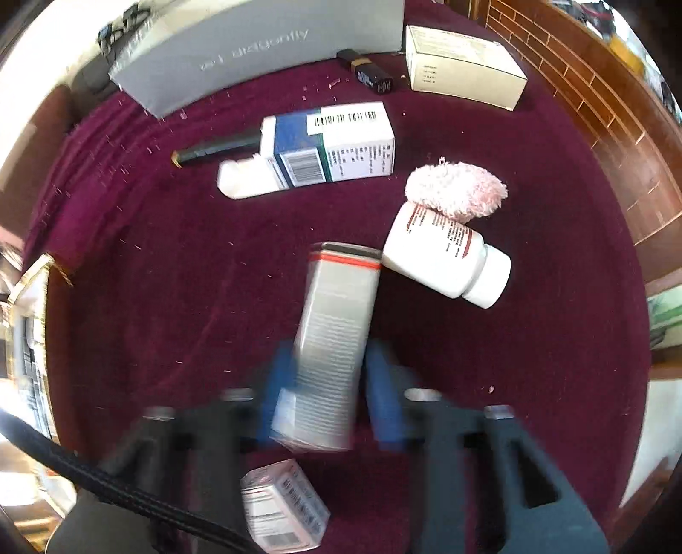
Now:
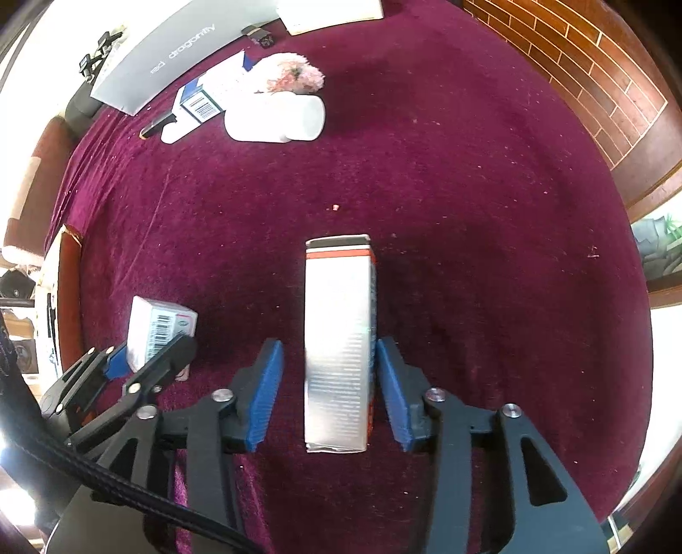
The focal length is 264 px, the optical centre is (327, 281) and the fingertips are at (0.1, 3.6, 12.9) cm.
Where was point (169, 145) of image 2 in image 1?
[231, 201]
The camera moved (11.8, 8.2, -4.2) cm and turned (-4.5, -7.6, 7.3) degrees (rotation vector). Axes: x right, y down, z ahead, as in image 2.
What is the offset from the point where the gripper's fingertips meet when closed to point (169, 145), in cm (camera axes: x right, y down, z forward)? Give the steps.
Same point in image 1: (231, 201)
Lens distortion: too large to triangulate
Estimated depth ≈ 21.6 cm
Right of the camera ≈ -16.8 cm
Down from the camera ≈ -14.5 cm
From the fingertips = (right, down, depth) - fingertips = (-16.8, -14.5, 21.6) - (0.1, 3.6, 12.9) = (-16.9, -18.1, 8.7) cm
Is that point where the fingertips would close? no
